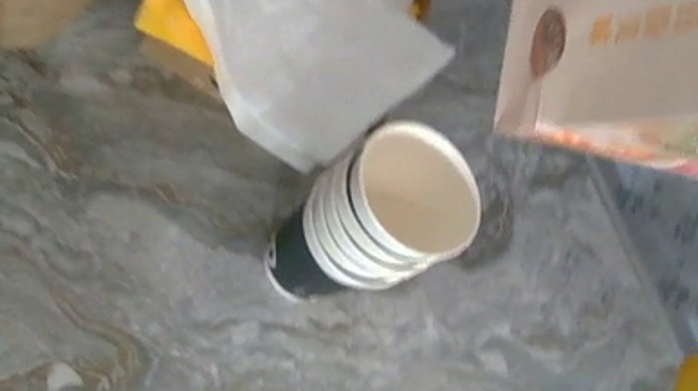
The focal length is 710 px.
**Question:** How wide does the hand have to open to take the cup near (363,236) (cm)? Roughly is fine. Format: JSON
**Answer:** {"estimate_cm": 9}

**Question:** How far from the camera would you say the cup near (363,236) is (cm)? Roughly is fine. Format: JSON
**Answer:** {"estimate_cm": 43}

